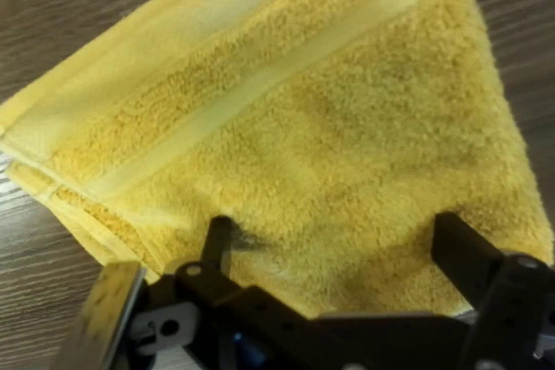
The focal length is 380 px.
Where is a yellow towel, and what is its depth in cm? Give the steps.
Location: (305, 133)
Edge pixels: (11, 158), (527, 158)
Size in pixels = 527 − 11 = 516 px
True size ≈ 20.3 cm
Distance = focal length × true size / size in pixels = 380 × 20.3 / 516 = 14.9 cm
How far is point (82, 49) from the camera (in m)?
0.14
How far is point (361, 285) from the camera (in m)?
0.17
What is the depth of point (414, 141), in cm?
14.6
